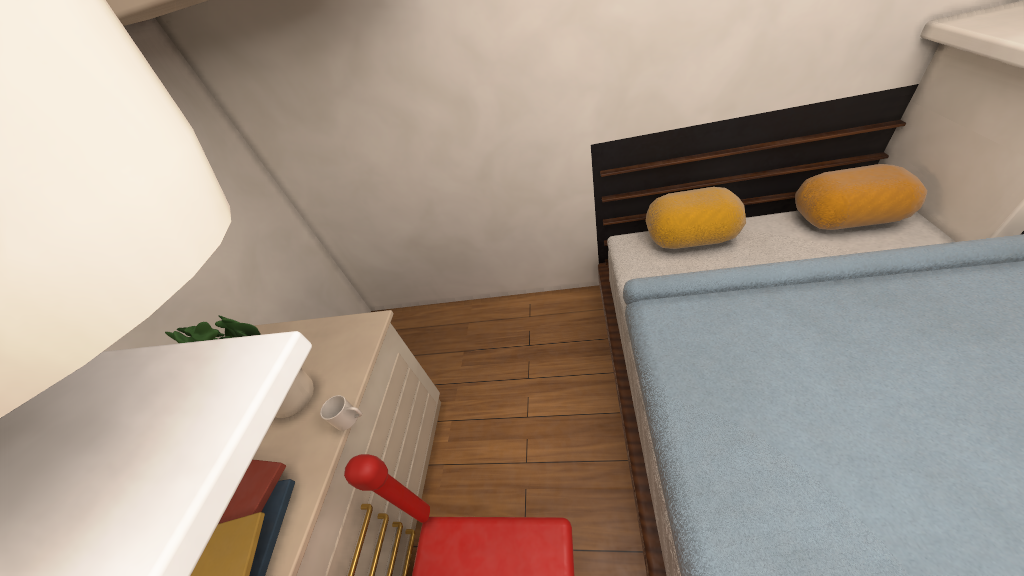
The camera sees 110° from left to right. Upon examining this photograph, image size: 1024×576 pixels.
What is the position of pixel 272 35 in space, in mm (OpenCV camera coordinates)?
(-1054, -1111, 1598)

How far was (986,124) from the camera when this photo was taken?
53.52 inches

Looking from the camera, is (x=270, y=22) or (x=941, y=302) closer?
(x=941, y=302)

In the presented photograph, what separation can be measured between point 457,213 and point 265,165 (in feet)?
3.60

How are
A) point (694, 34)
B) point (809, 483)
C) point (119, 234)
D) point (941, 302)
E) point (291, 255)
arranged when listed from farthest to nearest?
point (291, 255)
point (694, 34)
point (941, 302)
point (809, 483)
point (119, 234)

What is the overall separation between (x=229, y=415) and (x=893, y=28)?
8.043ft

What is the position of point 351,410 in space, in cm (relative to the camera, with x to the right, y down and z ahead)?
(-56.5, 43.1, 127.9)

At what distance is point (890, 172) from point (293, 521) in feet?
8.69

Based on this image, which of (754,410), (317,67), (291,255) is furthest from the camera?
(291,255)

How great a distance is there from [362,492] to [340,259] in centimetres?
164.6

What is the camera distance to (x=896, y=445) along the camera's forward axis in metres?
0.96

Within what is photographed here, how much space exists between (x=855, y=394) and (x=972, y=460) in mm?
243

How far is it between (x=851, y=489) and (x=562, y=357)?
1418 mm

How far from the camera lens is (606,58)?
62.66 inches

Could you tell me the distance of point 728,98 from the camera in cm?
167.8

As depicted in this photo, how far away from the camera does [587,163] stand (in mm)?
1938

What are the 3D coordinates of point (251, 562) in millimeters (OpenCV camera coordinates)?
(-705, 743, 983)

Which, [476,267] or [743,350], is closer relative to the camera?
[743,350]

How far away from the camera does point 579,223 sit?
7.259 ft

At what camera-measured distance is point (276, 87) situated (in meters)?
1.75

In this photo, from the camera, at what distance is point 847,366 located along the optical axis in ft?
3.70

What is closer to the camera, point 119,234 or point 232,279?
point 119,234

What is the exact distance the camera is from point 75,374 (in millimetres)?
551
